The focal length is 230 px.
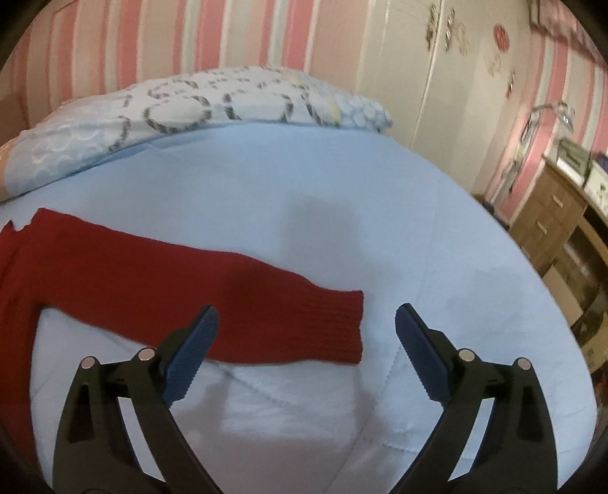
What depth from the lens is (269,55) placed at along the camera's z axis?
1067 millimetres

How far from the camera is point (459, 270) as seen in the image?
257 millimetres

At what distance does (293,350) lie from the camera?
0.569ft

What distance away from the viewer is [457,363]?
0.061 metres

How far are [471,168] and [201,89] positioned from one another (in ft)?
5.685

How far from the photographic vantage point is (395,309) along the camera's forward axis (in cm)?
21.1

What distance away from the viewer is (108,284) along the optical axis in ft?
0.611

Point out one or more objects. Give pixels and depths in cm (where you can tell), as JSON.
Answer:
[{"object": "wooden dresser", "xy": [547, 216]}, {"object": "white wardrobe", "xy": [429, 68], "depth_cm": 78.9}]

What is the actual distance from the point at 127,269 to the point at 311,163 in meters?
0.345

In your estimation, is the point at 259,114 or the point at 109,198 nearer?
the point at 109,198

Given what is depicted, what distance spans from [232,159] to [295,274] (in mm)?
281

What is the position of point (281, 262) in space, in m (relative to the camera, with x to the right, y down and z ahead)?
(-0.023, 0.020, 0.241)

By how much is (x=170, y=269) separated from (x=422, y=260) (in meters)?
0.287

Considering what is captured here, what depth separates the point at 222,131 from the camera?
47.2 cm

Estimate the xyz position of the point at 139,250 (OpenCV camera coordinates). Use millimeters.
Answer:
(-190, 9, 225)

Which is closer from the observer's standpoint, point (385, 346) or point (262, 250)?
point (385, 346)

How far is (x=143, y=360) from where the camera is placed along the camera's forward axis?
0.201 feet

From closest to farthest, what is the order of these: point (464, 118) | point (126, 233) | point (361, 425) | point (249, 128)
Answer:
point (361, 425) < point (126, 233) < point (249, 128) < point (464, 118)
